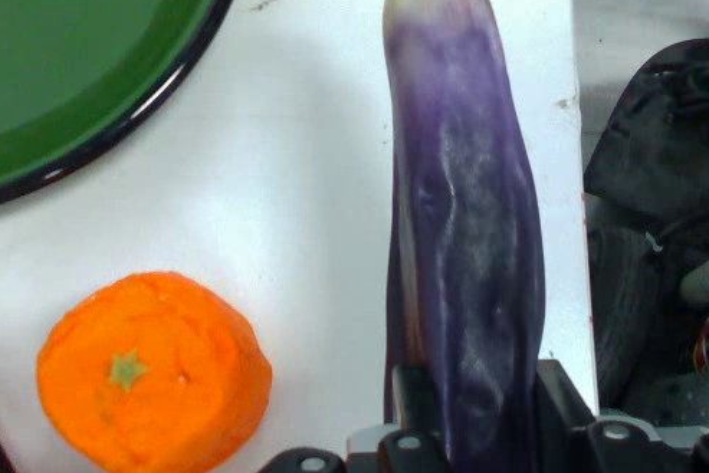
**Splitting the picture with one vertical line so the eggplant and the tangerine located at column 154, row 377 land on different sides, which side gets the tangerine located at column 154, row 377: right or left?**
left

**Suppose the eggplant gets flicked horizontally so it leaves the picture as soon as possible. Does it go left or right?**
right

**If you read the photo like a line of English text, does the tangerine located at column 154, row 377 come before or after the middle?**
before

